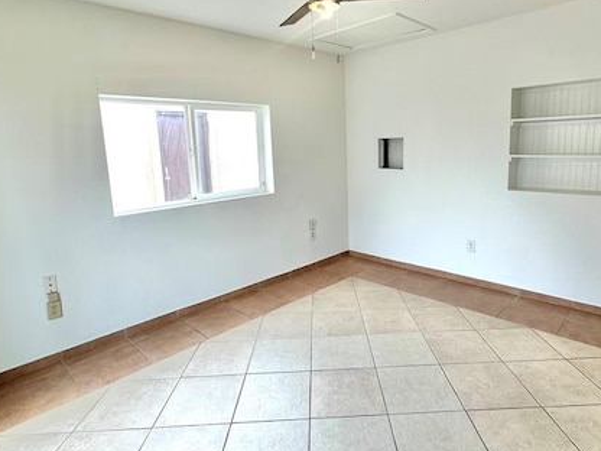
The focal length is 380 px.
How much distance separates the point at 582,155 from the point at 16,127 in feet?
12.9

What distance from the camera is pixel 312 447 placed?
181cm

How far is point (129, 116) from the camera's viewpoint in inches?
113

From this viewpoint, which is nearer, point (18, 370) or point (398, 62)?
point (18, 370)

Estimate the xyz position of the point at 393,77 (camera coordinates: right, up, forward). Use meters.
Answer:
(0.98, 1.55, 3.79)

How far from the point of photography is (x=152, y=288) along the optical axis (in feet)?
10.1

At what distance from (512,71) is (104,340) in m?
3.80

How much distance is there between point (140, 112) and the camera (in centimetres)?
293

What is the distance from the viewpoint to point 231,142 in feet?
11.6

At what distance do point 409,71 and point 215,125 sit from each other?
197 cm

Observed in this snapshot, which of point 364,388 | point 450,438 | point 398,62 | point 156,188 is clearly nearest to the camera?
point 450,438

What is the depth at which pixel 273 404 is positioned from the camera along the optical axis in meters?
2.14

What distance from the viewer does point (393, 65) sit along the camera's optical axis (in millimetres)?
3761

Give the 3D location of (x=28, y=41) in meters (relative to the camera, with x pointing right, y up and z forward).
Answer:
(-1.62, 1.11, 2.33)

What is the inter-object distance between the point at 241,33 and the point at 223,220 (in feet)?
5.42

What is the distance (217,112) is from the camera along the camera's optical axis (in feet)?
11.1

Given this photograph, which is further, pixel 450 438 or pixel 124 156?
pixel 124 156

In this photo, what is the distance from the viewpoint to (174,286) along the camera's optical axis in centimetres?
321

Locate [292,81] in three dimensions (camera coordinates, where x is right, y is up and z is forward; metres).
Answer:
(-0.07, 1.45, 3.74)

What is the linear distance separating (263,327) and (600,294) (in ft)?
8.60

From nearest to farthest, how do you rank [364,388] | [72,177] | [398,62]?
[364,388] → [72,177] → [398,62]

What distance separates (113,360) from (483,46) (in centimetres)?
376
